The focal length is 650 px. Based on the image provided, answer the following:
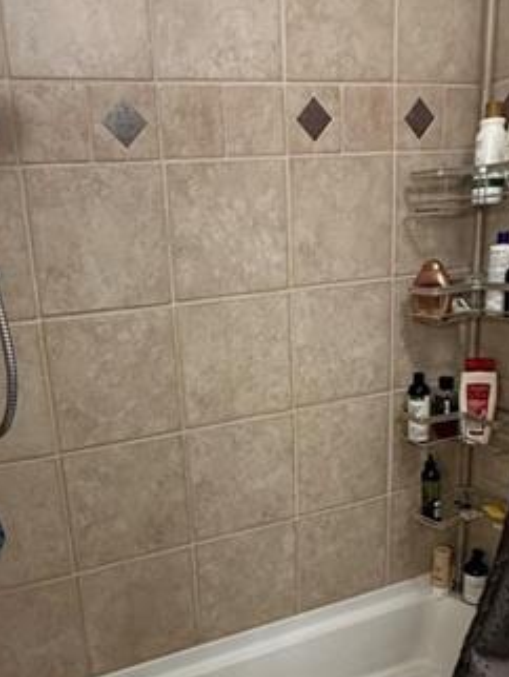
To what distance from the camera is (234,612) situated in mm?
1410

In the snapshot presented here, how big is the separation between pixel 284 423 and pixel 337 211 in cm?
46

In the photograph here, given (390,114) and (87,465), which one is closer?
(87,465)

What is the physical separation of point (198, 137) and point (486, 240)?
0.74 m

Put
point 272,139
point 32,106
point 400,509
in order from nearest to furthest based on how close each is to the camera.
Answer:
point 32,106 < point 272,139 < point 400,509

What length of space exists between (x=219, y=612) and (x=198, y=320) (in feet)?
2.16

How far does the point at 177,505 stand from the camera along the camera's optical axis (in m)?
1.33

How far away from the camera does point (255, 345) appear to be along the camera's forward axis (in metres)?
1.38

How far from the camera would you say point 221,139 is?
4.29ft

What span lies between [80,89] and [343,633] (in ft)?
4.24

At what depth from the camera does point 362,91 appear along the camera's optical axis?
1.44m

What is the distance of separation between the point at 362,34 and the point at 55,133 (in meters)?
0.66

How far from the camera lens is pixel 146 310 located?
1259mm

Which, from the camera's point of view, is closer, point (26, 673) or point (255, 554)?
point (26, 673)

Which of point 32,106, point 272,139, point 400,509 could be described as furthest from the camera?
point 400,509

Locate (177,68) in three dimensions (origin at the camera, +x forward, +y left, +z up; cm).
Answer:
(126, 15, 48)

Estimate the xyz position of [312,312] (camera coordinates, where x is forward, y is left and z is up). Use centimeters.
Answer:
(143, -11, 4)

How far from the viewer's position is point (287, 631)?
146 centimetres

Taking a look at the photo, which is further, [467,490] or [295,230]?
[467,490]

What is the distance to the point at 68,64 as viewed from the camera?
3.83 feet

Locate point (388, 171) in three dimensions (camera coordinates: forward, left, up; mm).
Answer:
(1490, -273, 341)

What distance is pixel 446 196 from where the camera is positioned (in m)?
1.57

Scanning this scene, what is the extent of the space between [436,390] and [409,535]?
37cm
